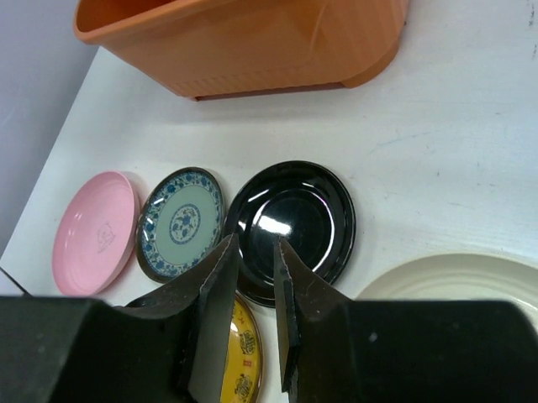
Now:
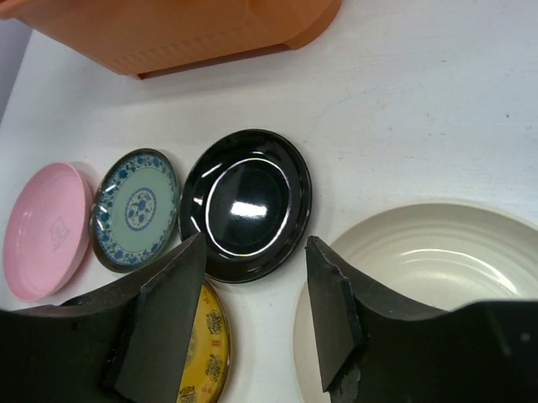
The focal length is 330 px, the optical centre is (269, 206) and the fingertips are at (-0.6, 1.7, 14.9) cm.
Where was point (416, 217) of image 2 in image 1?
[458, 266]
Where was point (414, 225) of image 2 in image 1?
[455, 272]
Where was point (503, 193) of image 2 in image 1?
out of view
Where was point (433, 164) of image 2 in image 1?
[480, 213]
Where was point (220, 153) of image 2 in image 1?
[268, 180]
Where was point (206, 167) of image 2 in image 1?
[253, 192]
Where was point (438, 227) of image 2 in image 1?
[479, 277]
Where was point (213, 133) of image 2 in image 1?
[261, 159]
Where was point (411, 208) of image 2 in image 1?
[453, 256]
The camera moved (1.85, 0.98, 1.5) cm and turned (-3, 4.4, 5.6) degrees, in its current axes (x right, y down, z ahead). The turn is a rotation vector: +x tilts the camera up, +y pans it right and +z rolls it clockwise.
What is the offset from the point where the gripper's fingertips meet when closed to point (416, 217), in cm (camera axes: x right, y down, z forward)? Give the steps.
Same point in image 1: (458, 266)
Lens distortion: small, but there's too little parallax to triangulate reliably
Depth ~ 23.6 cm
Right of the camera = (x - centre x) * depth / focal length = (416 - 269) * 23.6 / 330 = 10.5 cm
Down from the camera = (y - centre y) * depth / focal length = (217 - 206) * 23.6 / 330 = 0.8 cm
Offset = (right, down, depth) - fingertips = (10.5, 0.8, 23.6) - (-0.6, 1.7, 14.9) = (11.1, -0.9, 8.7) cm
Would closing now pinch that exact spot? no
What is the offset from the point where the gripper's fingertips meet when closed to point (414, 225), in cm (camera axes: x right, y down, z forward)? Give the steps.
Same point in image 1: (455, 272)
Lens distortion: small, but there's too little parallax to triangulate reliably
Depth ~ 24.1 cm
Right of the camera = (x - centre x) * depth / focal length = (414 - 269) * 24.1 / 330 = 10.6 cm
Down from the camera = (y - centre y) * depth / focal length = (225 - 206) * 24.1 / 330 = 1.4 cm
Offset = (right, down, depth) - fingertips = (10.6, 1.4, 24.1) - (-0.6, 1.7, 14.9) = (11.2, -0.3, 9.2) cm
Would closing now pinch that exact spot? no
